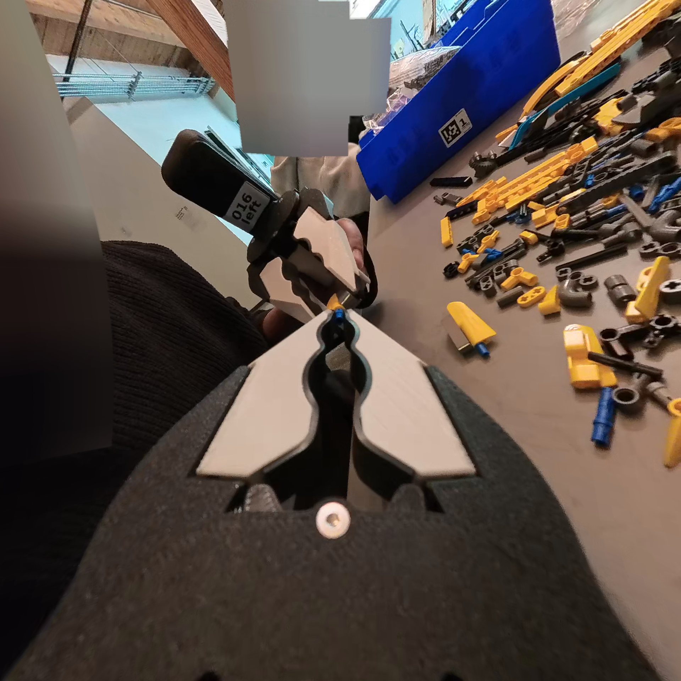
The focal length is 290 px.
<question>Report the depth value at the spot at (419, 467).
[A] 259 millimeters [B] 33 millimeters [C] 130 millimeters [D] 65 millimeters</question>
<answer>D</answer>
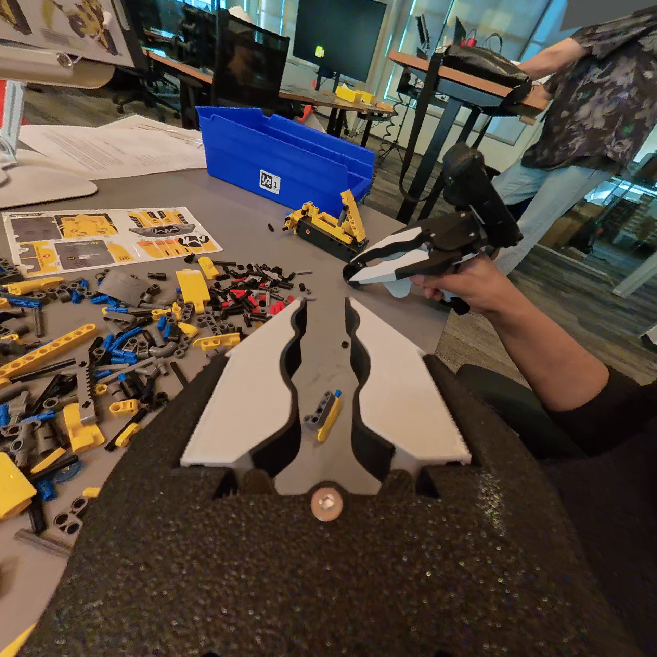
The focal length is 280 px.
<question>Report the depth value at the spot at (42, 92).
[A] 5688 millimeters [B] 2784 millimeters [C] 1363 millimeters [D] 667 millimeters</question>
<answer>B</answer>
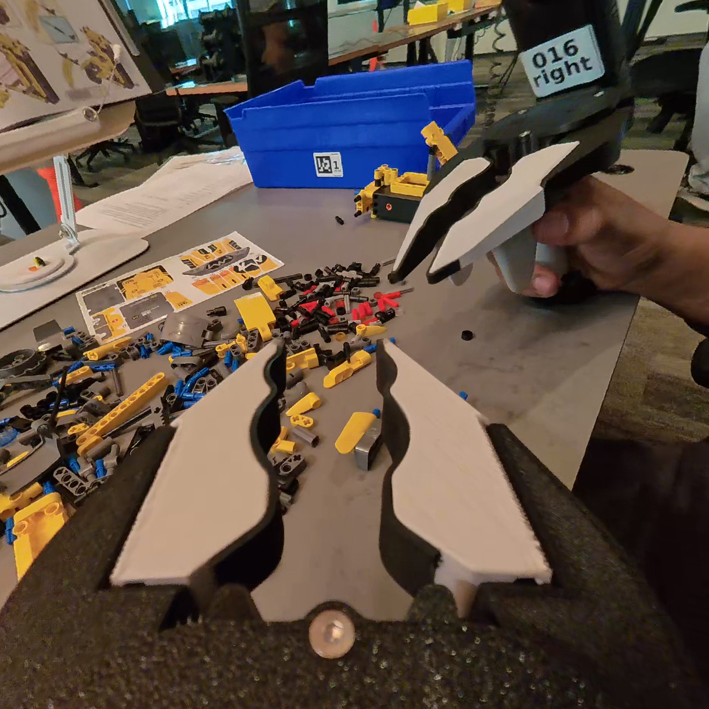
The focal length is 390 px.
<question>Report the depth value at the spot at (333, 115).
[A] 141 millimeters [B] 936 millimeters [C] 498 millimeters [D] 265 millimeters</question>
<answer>C</answer>
